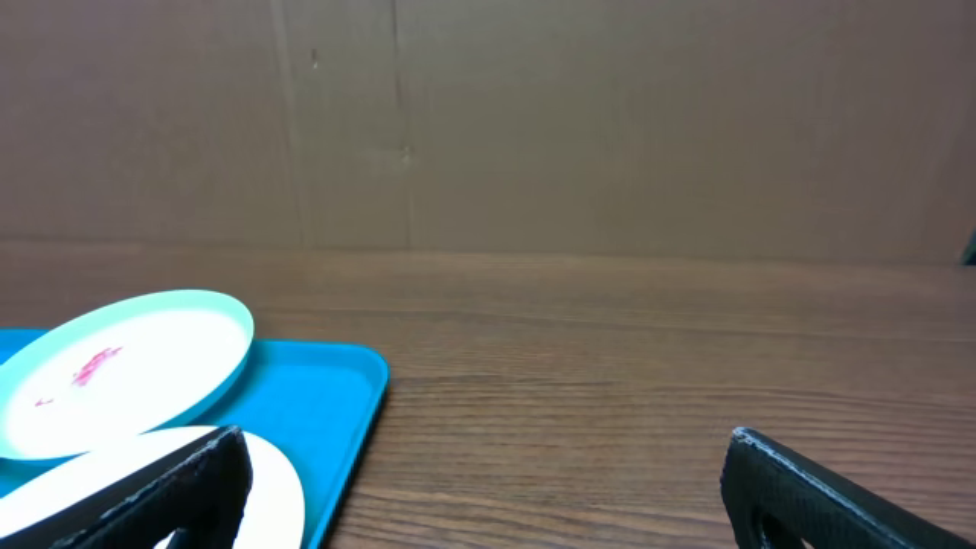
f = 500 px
Prompt: How far is the white plate at pixel (x=272, y=523) displaced vertically from the end effector's aim, in the end effector frame?
a: down 7 in
b: up 7 in
Response: a

Prompt: Hey, is the tray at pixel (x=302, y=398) within 30 in of your fingertips right now?
a: No
b: Yes
Response: b

Prompt: Right or left: which way to slide the gripper toward the white plate at pixel (x=272, y=523)?
a: right
b: left
Response: b

